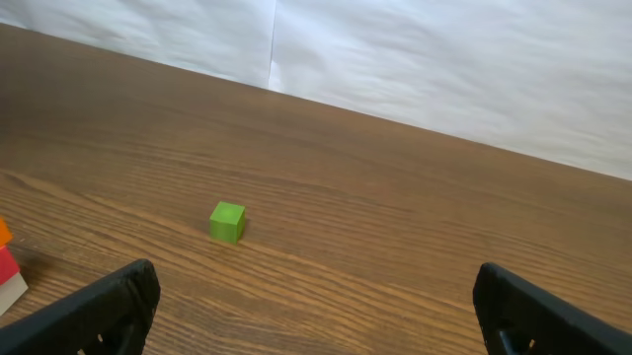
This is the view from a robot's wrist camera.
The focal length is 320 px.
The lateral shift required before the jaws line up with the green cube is 87 mm to the left.
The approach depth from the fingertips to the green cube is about 188 mm.
